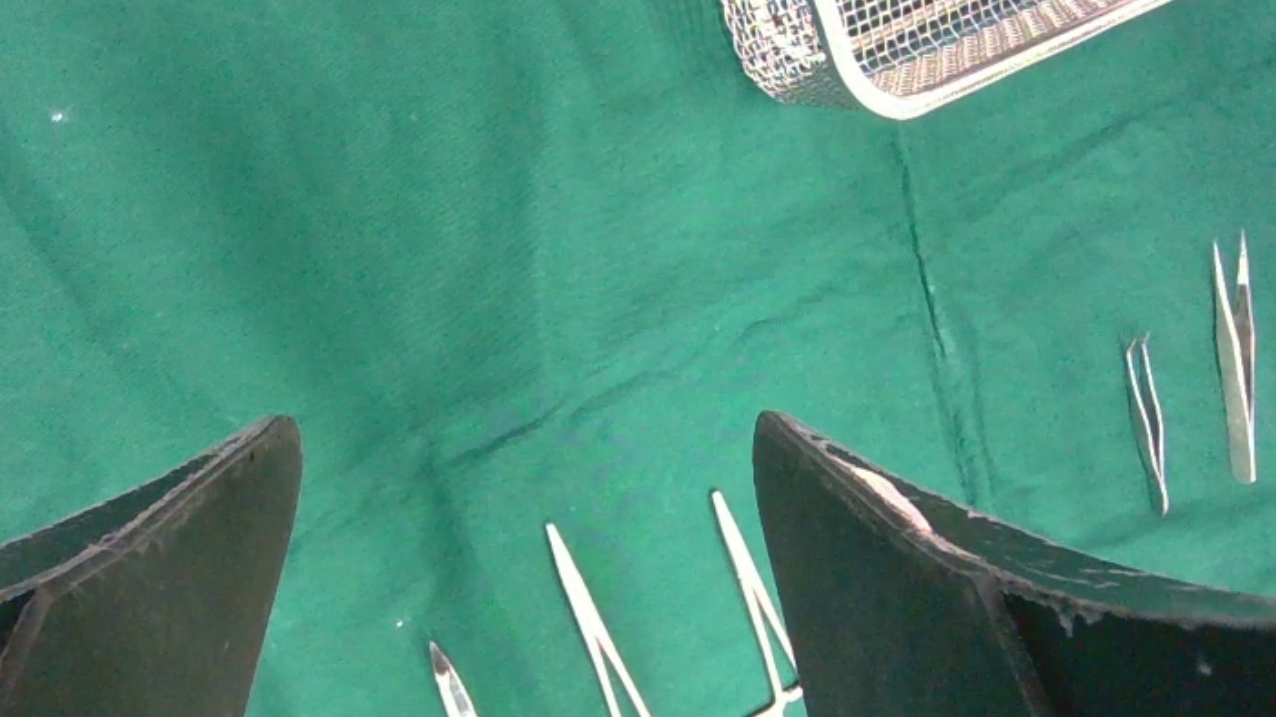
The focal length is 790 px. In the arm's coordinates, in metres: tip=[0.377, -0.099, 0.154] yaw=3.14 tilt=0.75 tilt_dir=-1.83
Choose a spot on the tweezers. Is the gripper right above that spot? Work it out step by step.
Tweezers: pixel (1140, 364)
Where the gripper would land: (437, 324)
Error right in the picture ≈ 0.335 m
Error up in the picture ≈ -0.035 m
Picture right, in the arm's axes = (cos(yaw), sin(yaw)) = (cos(3.14), sin(3.14)) = (-1.000, 0.002)
Picture up, in the arm's axes = (-sin(yaw), cos(yaw)) = (-0.002, -1.000)
Move = error right × picture right + error up × picture up = 0.335 × (-1.000, 0.002) + (-0.035) × (-0.002, -1.000) = (-0.335, 0.036) m
Goal = tip + move = (0.377, -0.099) + (-0.335, 0.036) = (0.042, -0.063) m
Length of the move = √((-0.335)² + 0.036²) = 0.337 m
Lined up (within 0.02 m)? 0.337 ≥ 0.02, so no
